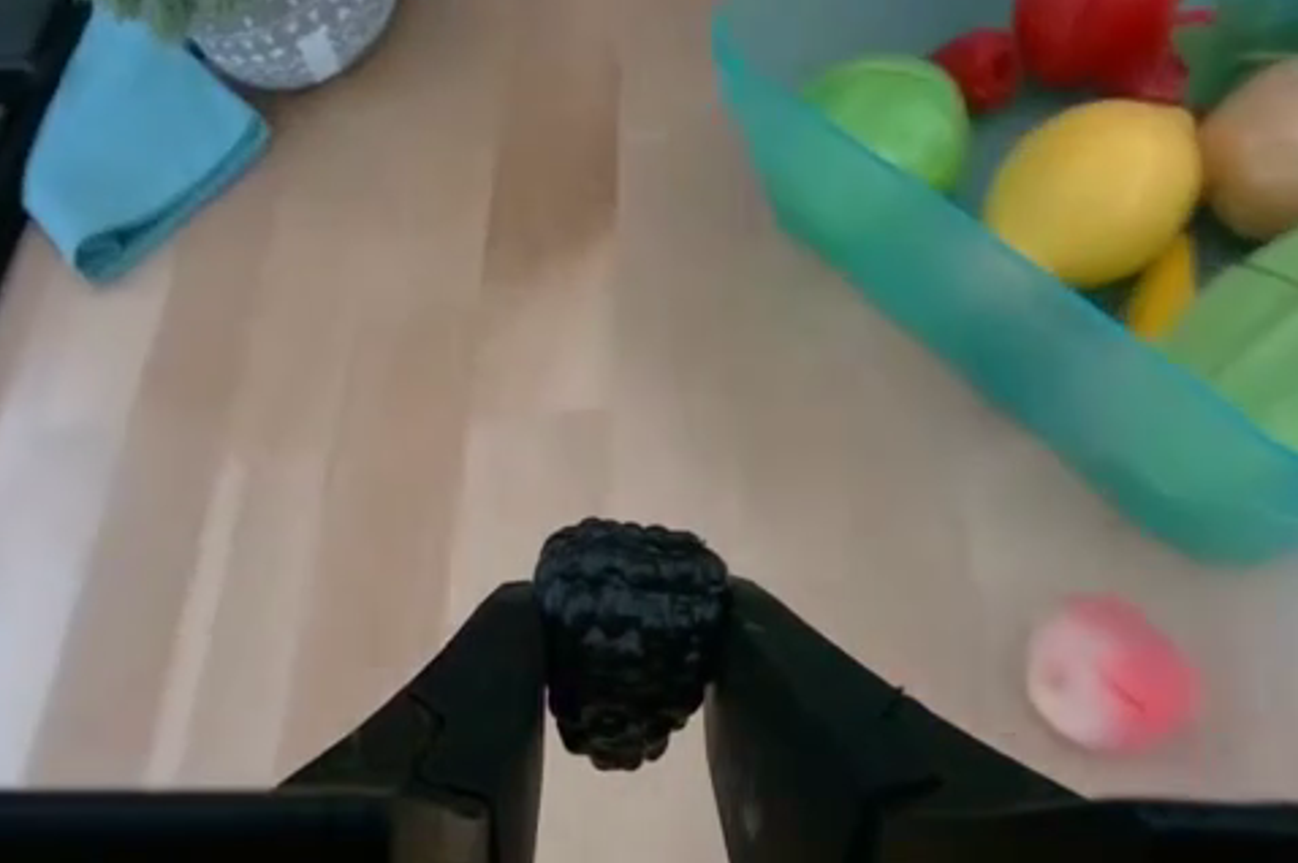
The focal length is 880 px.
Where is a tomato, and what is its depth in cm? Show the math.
Location: (981, 58)
Opposite edges: (963, 35), (1009, 99)
Span in the image = √((1009 − 963)² + (99 − 35)²) = 79 px
Actual span ≈ 2.3 cm
Distance from the camera = focal length × actual span / span in the image = 880 × 2.3 / 79 = 25.6 cm
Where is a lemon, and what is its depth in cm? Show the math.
Location: (1095, 188)
Opposite edges: (1027, 134), (1179, 229)
Span in the image = √((1179 − 1027)² + (229 − 134)²) = 179 px
Actual span ≈ 4.2 cm
Distance from the camera = focal length × actual span / span in the image = 880 × 4.2 / 179 = 20.6 cm
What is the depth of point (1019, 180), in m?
0.216
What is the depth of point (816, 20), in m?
0.244
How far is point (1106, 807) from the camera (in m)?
0.042
